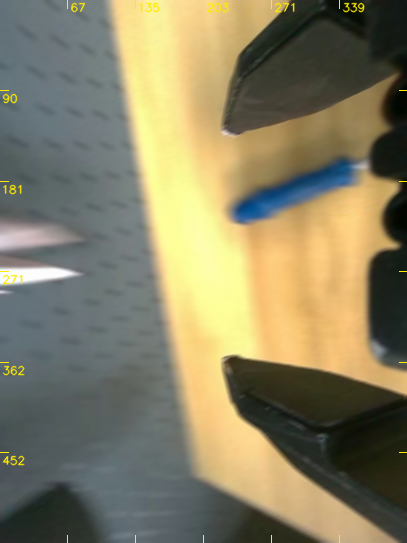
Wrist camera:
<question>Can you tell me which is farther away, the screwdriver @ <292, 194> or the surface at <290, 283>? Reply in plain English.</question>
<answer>I think the surface at <290, 283>.</answer>
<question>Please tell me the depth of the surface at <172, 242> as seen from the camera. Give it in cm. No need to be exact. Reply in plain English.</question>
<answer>I'd say 31 centimetres.</answer>
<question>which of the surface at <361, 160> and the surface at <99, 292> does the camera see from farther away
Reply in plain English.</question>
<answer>The surface at <99, 292>, it's more distant.</answer>
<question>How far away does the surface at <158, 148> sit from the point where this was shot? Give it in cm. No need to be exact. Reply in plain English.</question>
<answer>Somewhere near 29 centimetres.</answer>
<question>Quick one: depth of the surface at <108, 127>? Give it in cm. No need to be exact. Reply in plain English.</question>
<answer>Close to 28 centimetres.</answer>
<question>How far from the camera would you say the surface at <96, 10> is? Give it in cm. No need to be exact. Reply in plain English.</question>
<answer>Roughly 26 centimetres.</answer>
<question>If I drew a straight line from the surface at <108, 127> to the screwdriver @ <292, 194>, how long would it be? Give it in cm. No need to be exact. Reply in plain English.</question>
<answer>Somewhere around 17 centimetres.</answer>
